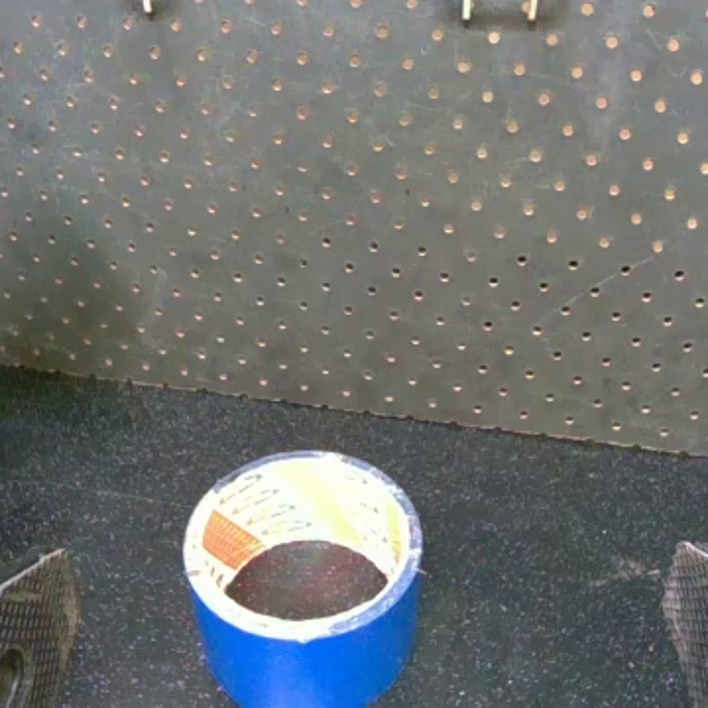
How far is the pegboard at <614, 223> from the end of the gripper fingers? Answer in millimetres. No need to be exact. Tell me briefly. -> Distance is 256 mm.
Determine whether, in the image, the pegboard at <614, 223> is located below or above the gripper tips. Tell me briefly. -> In the image, the pegboard at <614, 223> is above the gripper tips.
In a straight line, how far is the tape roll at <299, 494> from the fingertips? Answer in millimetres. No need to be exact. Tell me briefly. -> About 177 mm from the tape roll at <299, 494>.
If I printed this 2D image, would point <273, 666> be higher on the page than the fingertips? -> No.
